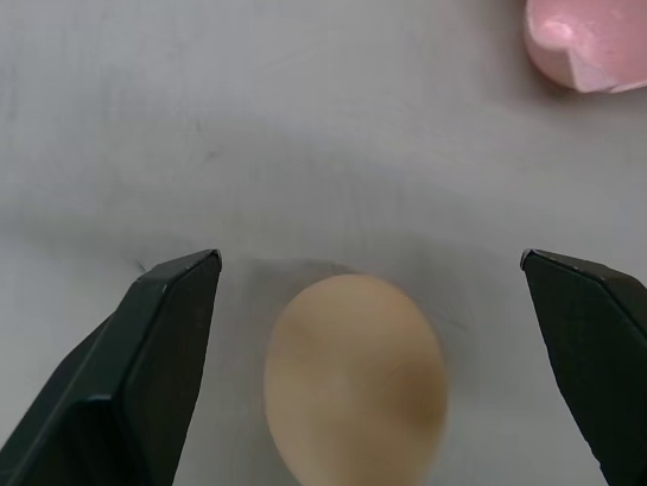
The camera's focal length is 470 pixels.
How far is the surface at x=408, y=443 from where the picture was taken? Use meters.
0.093 metres
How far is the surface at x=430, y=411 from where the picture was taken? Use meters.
0.095 metres
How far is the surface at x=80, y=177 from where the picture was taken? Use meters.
0.113 metres
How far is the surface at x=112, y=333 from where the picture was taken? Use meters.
0.067 metres
